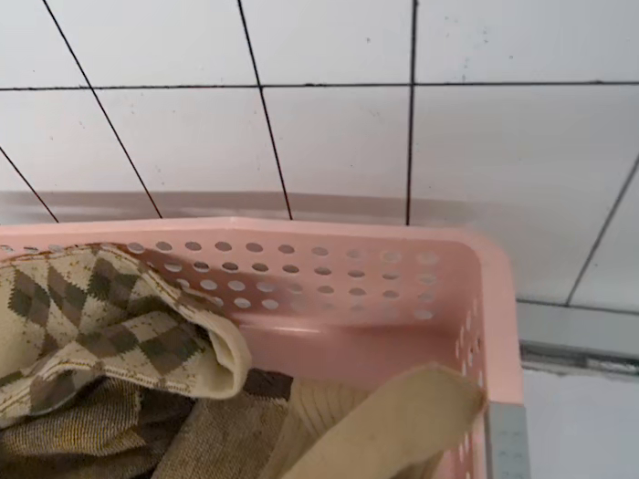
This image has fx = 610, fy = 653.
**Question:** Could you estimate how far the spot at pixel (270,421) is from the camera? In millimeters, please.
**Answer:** 274 millimeters

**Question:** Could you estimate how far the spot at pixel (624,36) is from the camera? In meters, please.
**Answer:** 0.207 meters

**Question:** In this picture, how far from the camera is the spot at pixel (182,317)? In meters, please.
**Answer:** 0.286 meters

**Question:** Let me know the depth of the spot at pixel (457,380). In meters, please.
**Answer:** 0.235 meters

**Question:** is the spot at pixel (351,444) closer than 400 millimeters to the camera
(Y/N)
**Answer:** Y

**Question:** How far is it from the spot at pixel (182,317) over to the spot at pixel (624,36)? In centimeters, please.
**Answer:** 19.5 centimeters

